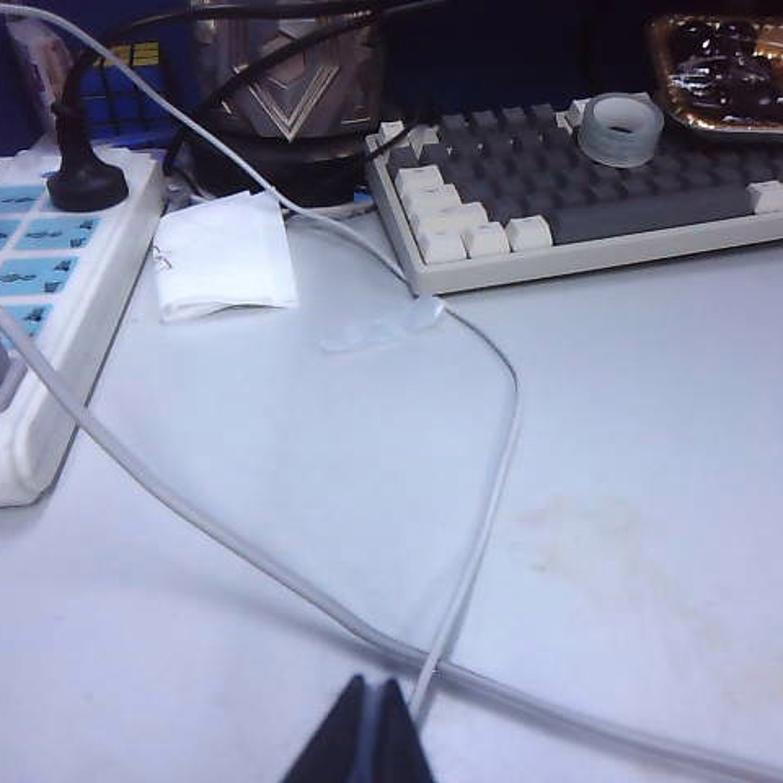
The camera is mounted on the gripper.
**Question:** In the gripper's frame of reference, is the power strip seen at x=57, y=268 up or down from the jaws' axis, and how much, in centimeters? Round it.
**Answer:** The gripper should go 4 centimeters down.

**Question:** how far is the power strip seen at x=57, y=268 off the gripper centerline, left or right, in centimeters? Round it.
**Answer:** Around 18 centimeters left.

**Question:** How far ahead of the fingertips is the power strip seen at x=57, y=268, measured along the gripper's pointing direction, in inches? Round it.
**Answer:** Estimated 11 inches.

